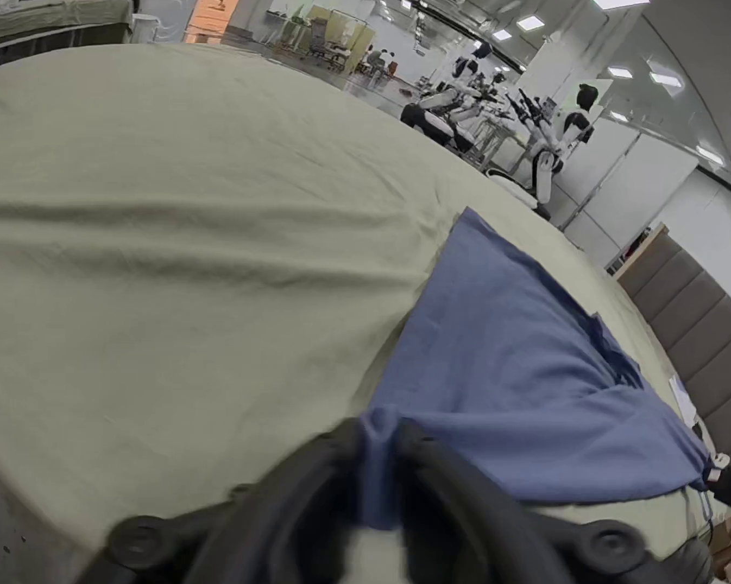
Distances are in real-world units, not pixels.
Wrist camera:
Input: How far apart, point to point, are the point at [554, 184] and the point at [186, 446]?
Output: 15.5 feet.
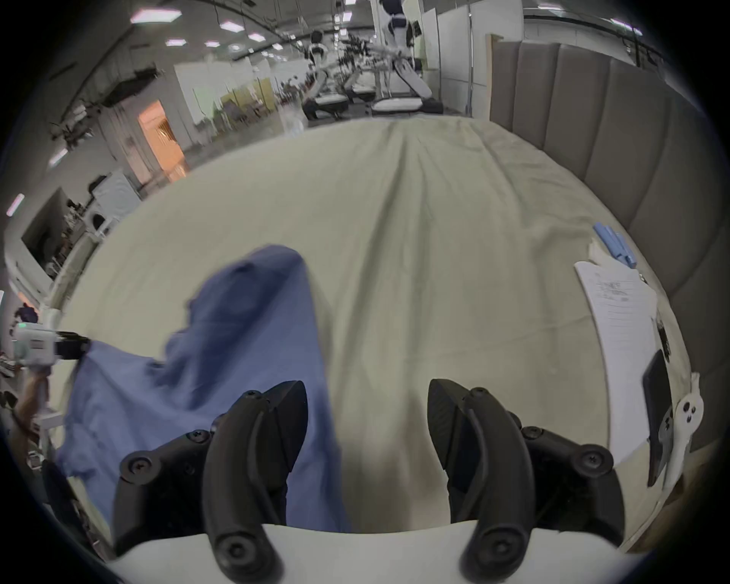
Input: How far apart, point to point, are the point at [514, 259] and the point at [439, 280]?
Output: 0.3 feet.
